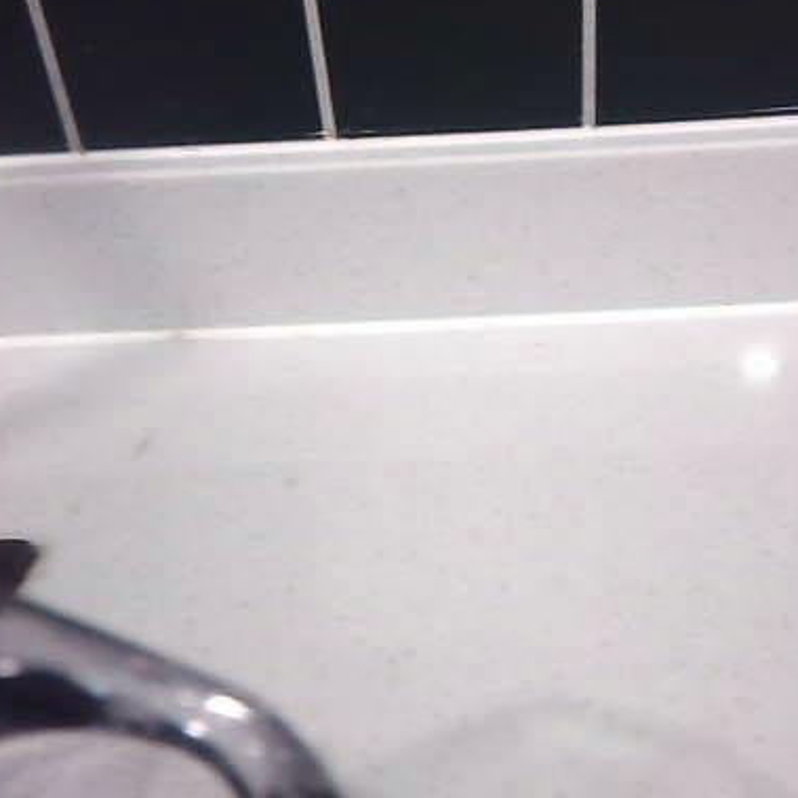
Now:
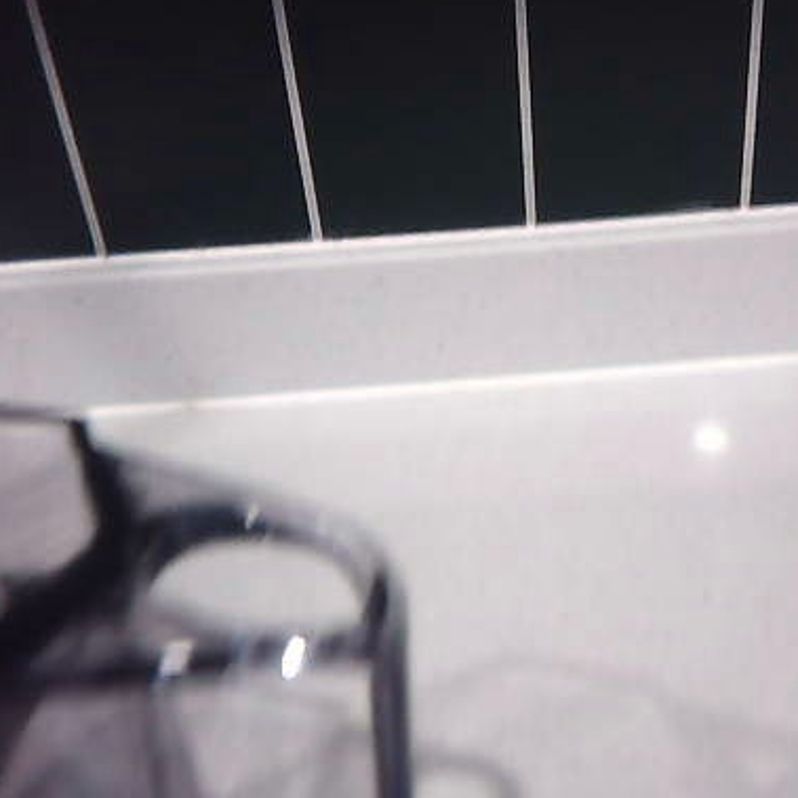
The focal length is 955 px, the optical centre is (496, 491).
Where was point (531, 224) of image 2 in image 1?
[589, 125]
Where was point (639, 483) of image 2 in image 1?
[706, 458]
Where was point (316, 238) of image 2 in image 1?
[329, 136]
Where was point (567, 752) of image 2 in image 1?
out of view
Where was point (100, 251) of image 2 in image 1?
[74, 146]
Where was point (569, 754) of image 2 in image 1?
out of view
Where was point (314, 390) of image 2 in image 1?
[324, 321]
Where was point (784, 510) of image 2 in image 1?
out of view
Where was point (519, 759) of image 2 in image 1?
out of view
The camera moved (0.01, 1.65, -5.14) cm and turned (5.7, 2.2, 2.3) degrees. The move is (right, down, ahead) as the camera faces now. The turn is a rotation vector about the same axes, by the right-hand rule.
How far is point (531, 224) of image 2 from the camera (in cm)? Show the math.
Same point in image 1: (589, 125)
Lens distortion: small
Without the rotation = (589, 125) rotated by (-5.7, -2.2, -2.3) degrees = (537, 229)
Parallax in x = 537 - 531 = 6 px, too small to triangulate
Depth: about 34.9 cm
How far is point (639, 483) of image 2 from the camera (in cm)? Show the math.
Same point in image 1: (706, 458)
Lens distortion: small
Without the rotation = (706, 458) rotated by (-5.7, -2.2, -2.3) degrees = (668, 545)
Parallax in y = 545 - 483 = 62 px
Pixels from centre = 545 - 491 = 54 px
Depth = (focal length * move down - pixels from centre * move ahead) / parallax = (955 * 1.65 - 54 * (-5.14)) / 62 = (1575.75 - (-277.56)) / 62 = 1853.31 / 62 = 29.9 cm
